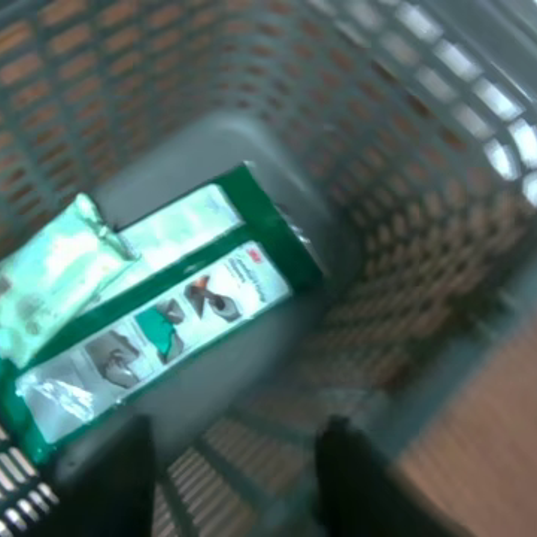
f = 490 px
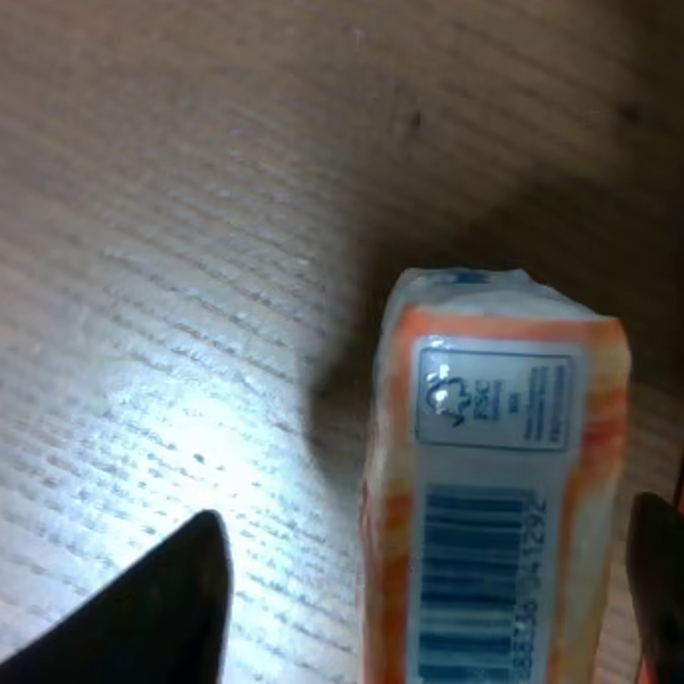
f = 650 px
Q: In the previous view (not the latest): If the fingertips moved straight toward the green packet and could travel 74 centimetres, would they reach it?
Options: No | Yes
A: Yes
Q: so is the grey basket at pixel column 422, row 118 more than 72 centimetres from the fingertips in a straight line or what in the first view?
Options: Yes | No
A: No
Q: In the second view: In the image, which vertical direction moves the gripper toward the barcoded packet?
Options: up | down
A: up
